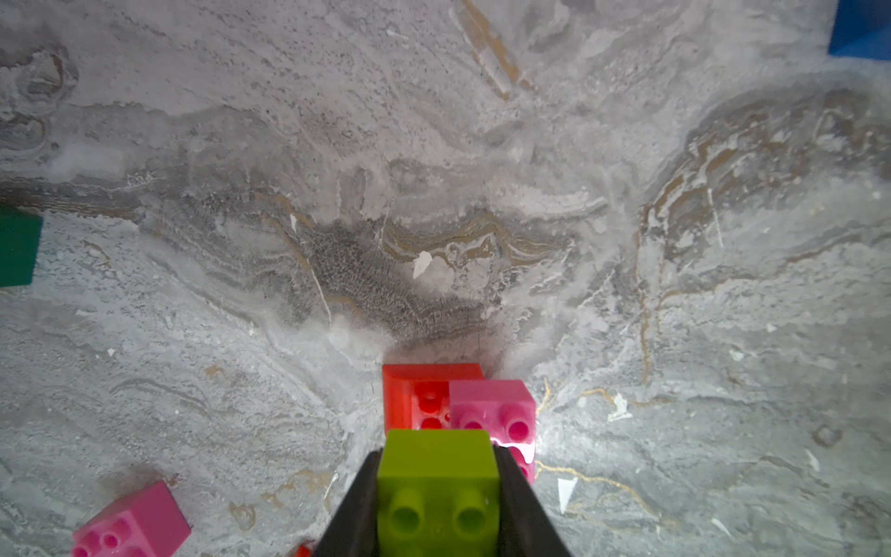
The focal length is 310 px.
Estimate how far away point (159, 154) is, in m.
0.14
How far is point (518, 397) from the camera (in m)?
0.12
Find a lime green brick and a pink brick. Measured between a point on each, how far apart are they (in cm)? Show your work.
Lime green brick: pixel (437, 472), depth ≈ 7.4 cm
Pink brick: pixel (493, 407), depth ≈ 11.4 cm
Offset in the image plane ≈ 2.0 cm
Depth offset = 11.4 − 7.4 = 4.0 cm
Total distance = √(offset in the image plane² + depth offset²) = √(2.0² + 4.0²) = 4.5 cm
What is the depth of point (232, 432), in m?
0.16
